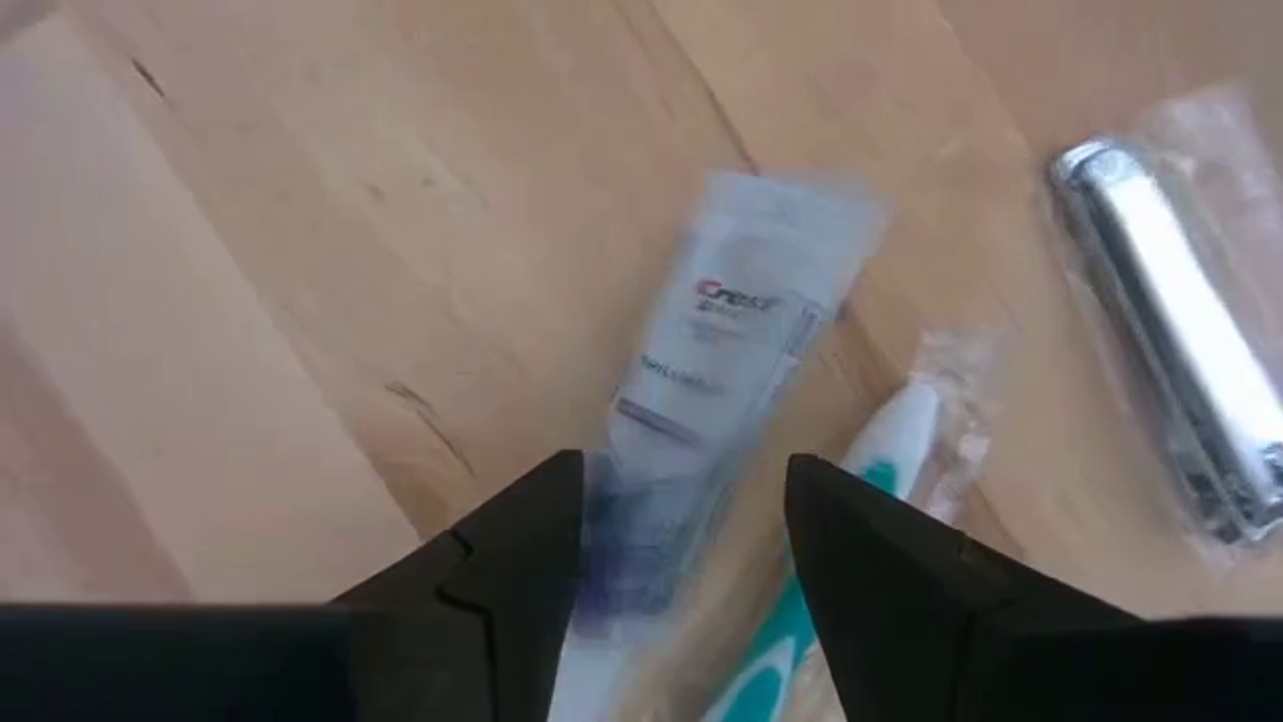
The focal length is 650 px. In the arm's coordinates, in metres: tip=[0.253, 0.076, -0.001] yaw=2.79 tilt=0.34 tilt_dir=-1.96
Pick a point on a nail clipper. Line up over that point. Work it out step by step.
Nail clipper: at (1171, 341)
Going straight down, the gripper lands at: (698, 477)
Offset right in the picture: about 0.087 m
Offset up in the picture: about 0.023 m
Picture right, in the arm's axes = (cos(yaw), sin(yaw)) = (cos(2.79), sin(2.79)) = (-0.939, 0.344)
Picture up, in the arm's axes = (-sin(yaw), cos(yaw)) = (-0.344, -0.939)
Move = offset right * picture right + offset up * picture up = 0.087 * (-0.939, 0.344) + 0.023 * (-0.344, -0.939) = (-0.090, 0.008) m
Target = tip + move = (0.253, 0.076) + (-0.090, 0.008) = (0.163, 0.084) m
Length of the move = sqrt((-0.090)^2 + 0.008^2) = 0.090 m
Lined up to begin with (within 0.02 m)? 0.090 >= 0.02, so no
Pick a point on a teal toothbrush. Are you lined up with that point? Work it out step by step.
Teal toothbrush: at (901, 436)
Going straight down, the gripper lands at: (698, 477)
Offset right in the picture: about 0.038 m
Offset up in the picture: about 0.007 m
Picture right, in the arm's axes = (cos(yaw), sin(yaw)) = (cos(2.79), sin(2.79)) = (-0.939, 0.344)
Picture up, in the arm's axes = (-sin(yaw), cos(yaw)) = (-0.344, -0.939)
Move = offset right * picture right + offset up * picture up = 0.038 * (-0.939, 0.344) + 0.007 * (-0.344, -0.939) = (-0.038, 0.006) m
Target = tip + move = (0.253, 0.076) + (-0.038, 0.006) = (0.215, 0.082) m
Length of the move = sqrt((-0.038)^2 + 0.006^2) = 0.038 m
Lined up (within 0.02 m)? 0.038 >= 0.02, so no
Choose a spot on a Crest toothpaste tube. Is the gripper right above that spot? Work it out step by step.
Crest toothpaste tube: at (712, 384)
Going straight down, the gripper lands at: (698, 477)
Offset right in the picture: about 0.003 m
Offset up in the picture: about 0.016 m
Picture right, in the arm's axes = (cos(yaw), sin(yaw)) = (cos(2.79), sin(2.79)) = (-0.939, 0.344)
Picture up, in the arm's axes = (-sin(yaw), cos(yaw)) = (-0.344, -0.939)
Move = offset right * picture right + offset up * picture up = 0.003 * (-0.939, 0.344) + 0.016 * (-0.344, -0.939) = (-0.008, -0.014) m
Target = tip + move = (0.253, 0.076) + (-0.008, -0.014) = (0.245, 0.062) m
Length of the move = sqrt((-0.008)^2 + (-0.014)^2) = 0.016 m
Lined up (within 0.02 m)? 0.016 < 0.02, so yes
